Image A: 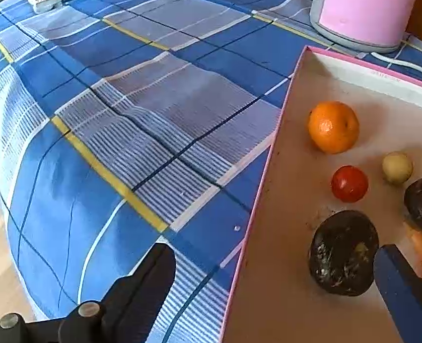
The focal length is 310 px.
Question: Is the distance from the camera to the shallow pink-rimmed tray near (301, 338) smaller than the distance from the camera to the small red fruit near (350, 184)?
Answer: yes

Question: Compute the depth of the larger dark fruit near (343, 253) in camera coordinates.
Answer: 14.2 centimetres

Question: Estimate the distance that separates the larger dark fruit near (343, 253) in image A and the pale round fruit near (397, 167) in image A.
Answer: 9.9 centimetres

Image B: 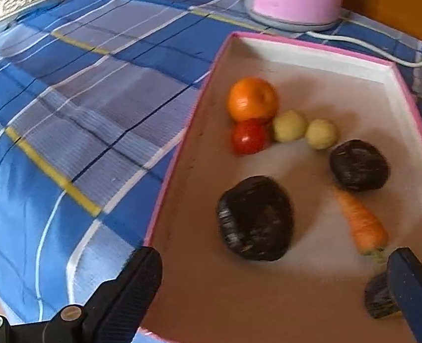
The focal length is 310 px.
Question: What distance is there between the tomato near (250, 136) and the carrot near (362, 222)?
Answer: 9.7 centimetres

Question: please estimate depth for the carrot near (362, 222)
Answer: 17.1 centimetres

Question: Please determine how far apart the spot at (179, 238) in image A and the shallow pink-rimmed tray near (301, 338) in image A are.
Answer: 9.2 centimetres

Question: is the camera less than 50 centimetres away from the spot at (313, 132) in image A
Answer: yes

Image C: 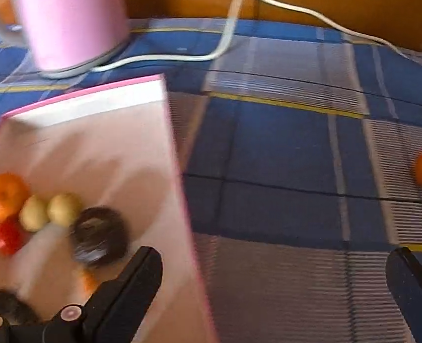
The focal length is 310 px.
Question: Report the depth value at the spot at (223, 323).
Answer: 16.8 centimetres

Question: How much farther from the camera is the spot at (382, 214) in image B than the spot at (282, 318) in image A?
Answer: 4.0 centimetres

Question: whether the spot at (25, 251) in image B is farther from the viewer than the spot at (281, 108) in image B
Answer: no

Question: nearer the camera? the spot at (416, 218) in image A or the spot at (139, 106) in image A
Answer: the spot at (416, 218) in image A

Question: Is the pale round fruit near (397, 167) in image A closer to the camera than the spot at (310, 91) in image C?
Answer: yes

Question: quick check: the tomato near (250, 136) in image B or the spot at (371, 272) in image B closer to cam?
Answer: the spot at (371, 272) in image B

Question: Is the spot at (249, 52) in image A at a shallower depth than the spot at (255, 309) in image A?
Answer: no

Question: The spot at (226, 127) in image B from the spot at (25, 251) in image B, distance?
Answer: 20.1 centimetres

